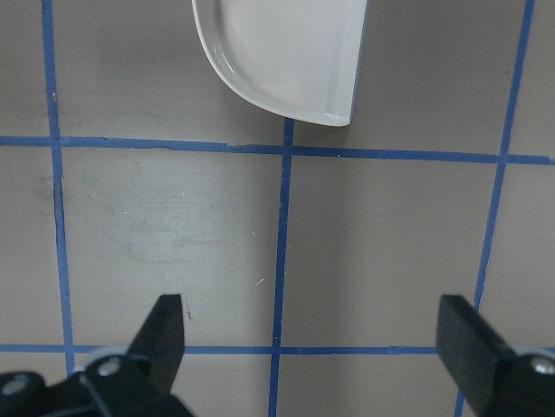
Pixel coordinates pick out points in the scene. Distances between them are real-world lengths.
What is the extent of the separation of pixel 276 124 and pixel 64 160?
0.730 feet

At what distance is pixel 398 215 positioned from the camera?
47.7cm

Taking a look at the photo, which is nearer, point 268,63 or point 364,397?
point 268,63

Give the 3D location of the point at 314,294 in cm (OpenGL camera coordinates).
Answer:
(4.2, -9.8, -47.9)

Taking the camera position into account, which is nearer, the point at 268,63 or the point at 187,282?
the point at 268,63

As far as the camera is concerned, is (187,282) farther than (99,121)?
Yes

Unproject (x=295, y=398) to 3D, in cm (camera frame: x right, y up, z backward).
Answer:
(2.2, -22.6, -49.7)

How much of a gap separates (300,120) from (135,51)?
0.18 metres

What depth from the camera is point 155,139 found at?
17.23 inches

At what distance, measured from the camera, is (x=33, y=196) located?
0.43 m

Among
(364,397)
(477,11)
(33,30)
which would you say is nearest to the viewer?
(33,30)

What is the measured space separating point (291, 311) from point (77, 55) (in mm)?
351

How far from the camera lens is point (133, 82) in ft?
1.40

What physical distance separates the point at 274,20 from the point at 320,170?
159mm

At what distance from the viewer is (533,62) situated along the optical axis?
46.9cm

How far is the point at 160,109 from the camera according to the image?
1.423ft

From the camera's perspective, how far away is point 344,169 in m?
0.46

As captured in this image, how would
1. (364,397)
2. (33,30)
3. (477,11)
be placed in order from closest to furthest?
1. (33,30)
2. (477,11)
3. (364,397)

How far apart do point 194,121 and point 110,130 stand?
8.5 cm

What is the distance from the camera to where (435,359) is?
19.94 inches

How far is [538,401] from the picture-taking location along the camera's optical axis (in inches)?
3.50

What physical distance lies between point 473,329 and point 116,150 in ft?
1.31

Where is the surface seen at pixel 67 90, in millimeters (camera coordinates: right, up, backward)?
(-211, 119, -421)
